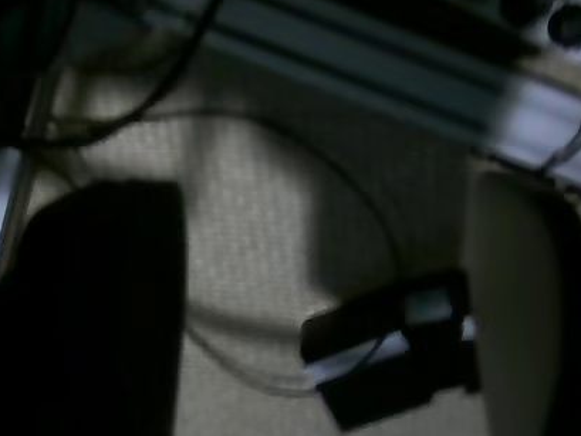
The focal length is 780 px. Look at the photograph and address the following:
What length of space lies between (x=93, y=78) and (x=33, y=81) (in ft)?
0.143

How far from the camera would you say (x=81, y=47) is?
0.599m

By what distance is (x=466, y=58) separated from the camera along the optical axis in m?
0.585

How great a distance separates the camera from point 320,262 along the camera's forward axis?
0.648 metres

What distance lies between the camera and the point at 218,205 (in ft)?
2.086

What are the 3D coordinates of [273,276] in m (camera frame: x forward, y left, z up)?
(0.653, 0.014, -0.049)

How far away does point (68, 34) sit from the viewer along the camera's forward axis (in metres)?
0.598

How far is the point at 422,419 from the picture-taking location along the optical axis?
2.262 feet

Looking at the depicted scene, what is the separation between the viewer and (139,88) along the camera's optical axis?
0.606 metres

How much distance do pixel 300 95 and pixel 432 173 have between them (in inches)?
4.84

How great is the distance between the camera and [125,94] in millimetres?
608

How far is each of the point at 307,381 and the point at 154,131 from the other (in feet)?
0.830

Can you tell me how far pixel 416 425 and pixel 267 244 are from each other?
21.7cm

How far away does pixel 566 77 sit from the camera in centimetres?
60.0

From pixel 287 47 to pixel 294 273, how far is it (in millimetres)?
186

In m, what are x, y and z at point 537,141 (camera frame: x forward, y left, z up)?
(0.600, -0.192, 0.059)

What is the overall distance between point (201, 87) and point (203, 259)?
0.141m

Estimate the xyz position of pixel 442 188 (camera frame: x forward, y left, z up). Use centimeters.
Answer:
(62.8, -12.3, 2.4)
